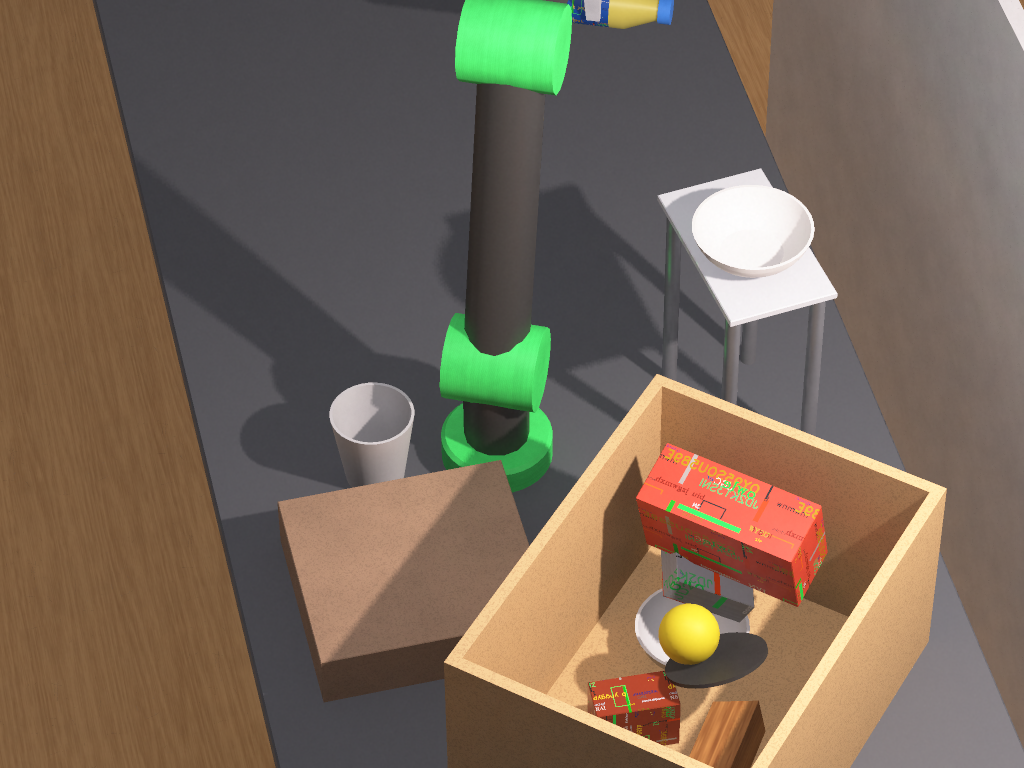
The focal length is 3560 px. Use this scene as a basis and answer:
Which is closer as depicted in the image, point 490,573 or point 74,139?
point 490,573

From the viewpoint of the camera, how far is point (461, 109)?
3.952 meters

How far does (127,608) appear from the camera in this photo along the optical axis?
4456mm

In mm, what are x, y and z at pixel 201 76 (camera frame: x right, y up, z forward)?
(-348, 345, 3993)

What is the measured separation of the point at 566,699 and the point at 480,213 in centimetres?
46.8

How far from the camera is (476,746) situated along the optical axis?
318.9 centimetres

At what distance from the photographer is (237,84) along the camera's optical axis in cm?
398.4

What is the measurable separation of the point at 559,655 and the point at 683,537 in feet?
0.553

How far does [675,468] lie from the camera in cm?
330.9

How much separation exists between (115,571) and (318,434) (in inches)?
37.47

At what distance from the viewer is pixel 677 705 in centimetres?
329.3

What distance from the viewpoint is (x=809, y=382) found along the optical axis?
11.464ft

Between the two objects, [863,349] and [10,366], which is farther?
[10,366]

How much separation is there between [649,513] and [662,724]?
7.72 inches

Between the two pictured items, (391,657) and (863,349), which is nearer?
(391,657)

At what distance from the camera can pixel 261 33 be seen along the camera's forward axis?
13.265 ft

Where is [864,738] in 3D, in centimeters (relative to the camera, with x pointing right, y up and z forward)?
(32.9, -33.1, 332.8)
